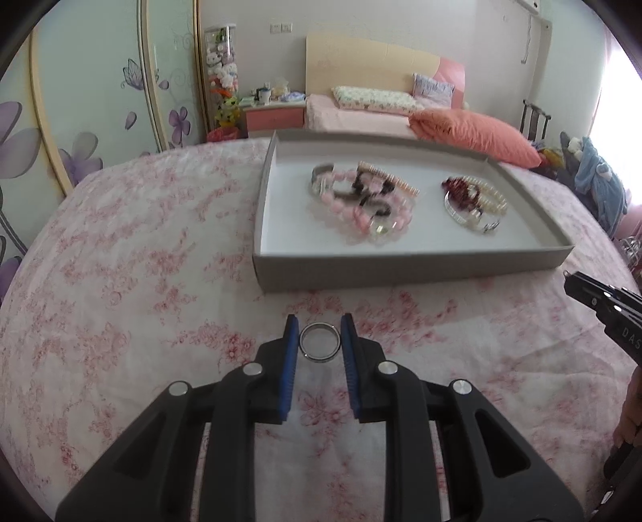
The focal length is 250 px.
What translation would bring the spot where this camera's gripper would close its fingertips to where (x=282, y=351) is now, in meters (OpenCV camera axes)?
(-0.014, -0.002, -0.043)

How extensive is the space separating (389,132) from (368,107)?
0.416m

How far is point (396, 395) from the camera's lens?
6.2 cm

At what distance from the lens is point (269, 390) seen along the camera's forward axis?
0.069 meters

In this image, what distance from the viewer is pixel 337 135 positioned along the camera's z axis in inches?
10.94

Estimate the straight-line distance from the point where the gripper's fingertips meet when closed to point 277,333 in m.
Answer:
0.028

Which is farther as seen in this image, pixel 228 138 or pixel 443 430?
pixel 228 138

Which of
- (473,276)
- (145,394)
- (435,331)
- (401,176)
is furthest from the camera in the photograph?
(401,176)

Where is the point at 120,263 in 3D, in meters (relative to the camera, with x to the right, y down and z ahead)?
(-0.179, 0.001, 0.168)

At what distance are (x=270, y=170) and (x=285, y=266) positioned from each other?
12.8 centimetres

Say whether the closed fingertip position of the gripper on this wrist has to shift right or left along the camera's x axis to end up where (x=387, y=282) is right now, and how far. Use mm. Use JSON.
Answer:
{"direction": "right", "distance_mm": 46}

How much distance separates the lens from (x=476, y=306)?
0.511 ft

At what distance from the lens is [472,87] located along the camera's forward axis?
1659 millimetres

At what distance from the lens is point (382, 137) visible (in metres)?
0.282

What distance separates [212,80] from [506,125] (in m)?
2.071

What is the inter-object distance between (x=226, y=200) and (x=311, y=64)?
1.980 m

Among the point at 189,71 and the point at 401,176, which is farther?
the point at 189,71

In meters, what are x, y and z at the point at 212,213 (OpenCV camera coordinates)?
(-0.101, -0.046, 0.213)

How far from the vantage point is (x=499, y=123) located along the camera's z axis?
96.3 centimetres

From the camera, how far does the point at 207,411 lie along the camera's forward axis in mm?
61

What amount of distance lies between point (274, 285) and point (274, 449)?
0.321 feet

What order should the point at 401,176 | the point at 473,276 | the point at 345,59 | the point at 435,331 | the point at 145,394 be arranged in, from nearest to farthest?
the point at 145,394
the point at 435,331
the point at 473,276
the point at 401,176
the point at 345,59

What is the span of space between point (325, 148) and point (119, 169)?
14.10 inches

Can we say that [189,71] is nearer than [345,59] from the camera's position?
Yes

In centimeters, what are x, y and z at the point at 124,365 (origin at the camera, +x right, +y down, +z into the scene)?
(-12.8, 6.8, 11.3)

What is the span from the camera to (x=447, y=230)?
21.0 cm

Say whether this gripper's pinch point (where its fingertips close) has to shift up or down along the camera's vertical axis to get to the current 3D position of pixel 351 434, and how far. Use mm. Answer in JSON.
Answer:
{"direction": "down", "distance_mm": 53}
